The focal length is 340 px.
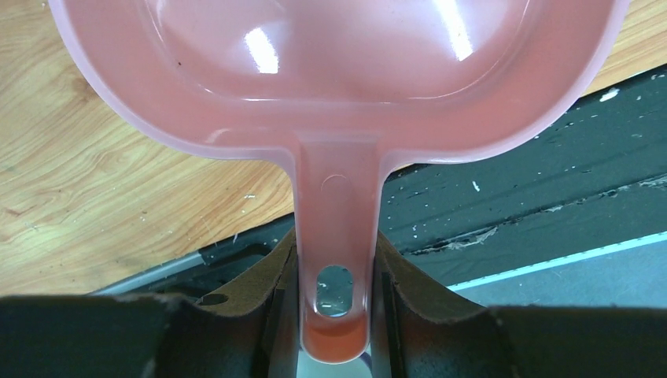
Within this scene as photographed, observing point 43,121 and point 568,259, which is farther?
point 568,259

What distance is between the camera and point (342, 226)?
10.9cm

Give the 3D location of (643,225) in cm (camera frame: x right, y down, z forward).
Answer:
(18.3, 2.0, 20.2)

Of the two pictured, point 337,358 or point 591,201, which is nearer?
point 337,358

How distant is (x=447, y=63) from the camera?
4.41 inches

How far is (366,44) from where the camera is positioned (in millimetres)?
111

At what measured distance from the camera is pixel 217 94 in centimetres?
12.0

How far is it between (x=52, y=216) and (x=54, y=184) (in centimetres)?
3.6

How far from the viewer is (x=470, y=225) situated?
210 mm

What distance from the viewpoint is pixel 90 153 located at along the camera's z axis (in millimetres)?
184

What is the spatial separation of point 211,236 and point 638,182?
25.5 centimetres

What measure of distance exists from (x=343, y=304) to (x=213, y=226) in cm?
13.4

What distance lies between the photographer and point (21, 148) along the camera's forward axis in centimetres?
18.3

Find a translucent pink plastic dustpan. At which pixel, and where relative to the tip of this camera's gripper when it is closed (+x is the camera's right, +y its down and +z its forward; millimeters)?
(330, 79), offset (-2, -57, -32)

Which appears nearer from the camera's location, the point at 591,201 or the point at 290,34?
the point at 290,34

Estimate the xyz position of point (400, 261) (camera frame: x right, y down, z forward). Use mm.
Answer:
(19, 21, 107)

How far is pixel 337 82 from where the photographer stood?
0.388 ft

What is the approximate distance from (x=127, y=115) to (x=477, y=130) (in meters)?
0.101
